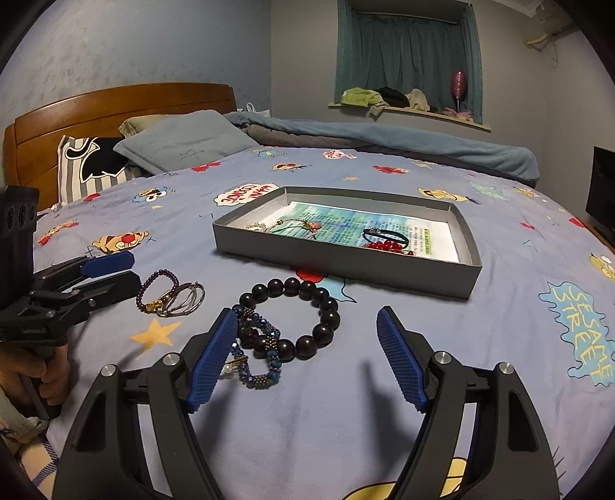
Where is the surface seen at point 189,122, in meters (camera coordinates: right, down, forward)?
(-0.580, -0.654, 0.964)

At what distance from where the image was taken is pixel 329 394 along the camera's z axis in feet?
0.385

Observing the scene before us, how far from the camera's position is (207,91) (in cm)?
134.2

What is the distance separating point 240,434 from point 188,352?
0.062 meters

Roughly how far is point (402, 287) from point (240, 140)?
123.3 centimetres

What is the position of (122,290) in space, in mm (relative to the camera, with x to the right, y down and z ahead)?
(-120, 25, 120)

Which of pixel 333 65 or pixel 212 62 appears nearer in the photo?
pixel 212 62

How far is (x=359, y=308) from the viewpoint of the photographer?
0.183 metres

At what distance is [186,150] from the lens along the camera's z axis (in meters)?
0.821

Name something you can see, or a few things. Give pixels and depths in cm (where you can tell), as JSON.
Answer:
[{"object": "purple bead bracelet", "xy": [158, 277]}, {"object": "grey tray", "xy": [338, 269], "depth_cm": 22.0}, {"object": "black bead bracelet", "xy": [327, 308]}, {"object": "wooden headboard", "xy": [115, 104]}, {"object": "blue beaded bracelet", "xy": [265, 375]}, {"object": "rolled blue duvet", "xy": [384, 142], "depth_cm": 103.1}]

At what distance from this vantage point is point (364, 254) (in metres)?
0.201

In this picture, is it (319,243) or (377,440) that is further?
(319,243)

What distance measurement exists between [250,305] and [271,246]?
0.244ft

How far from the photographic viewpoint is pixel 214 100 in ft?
4.649

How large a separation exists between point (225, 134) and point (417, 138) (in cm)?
98.8

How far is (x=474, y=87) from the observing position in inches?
54.73

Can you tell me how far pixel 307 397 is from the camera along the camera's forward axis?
0.382 ft

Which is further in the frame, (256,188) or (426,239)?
(256,188)
